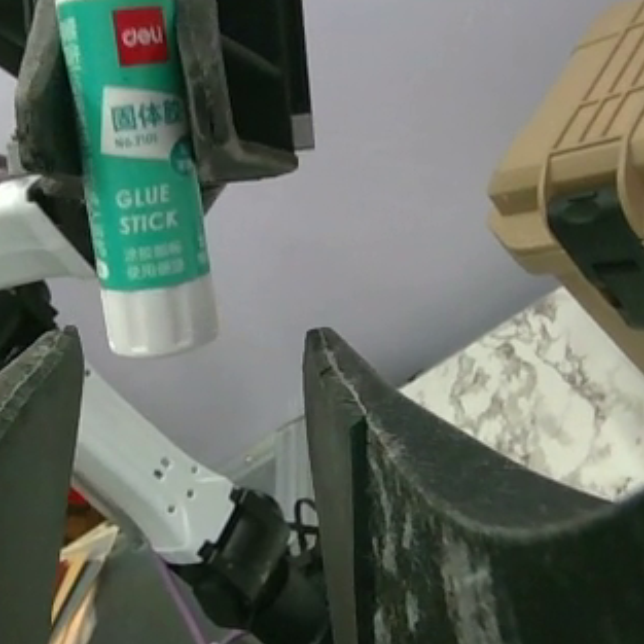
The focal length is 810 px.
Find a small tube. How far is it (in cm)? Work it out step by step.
Pixel: (118, 1)
Opposite edges: (79, 128), (185, 113)
Size in pixels = √((185 − 79)² + (128 − 113)²) = 107 px
Actual size ≈ 1.7 cm
Depth = focal length × actual size / size in pixels = 810 × 1.7 / 107 = 12.9 cm
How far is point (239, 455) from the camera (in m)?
0.95
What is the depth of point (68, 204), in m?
0.35
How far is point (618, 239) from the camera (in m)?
0.46
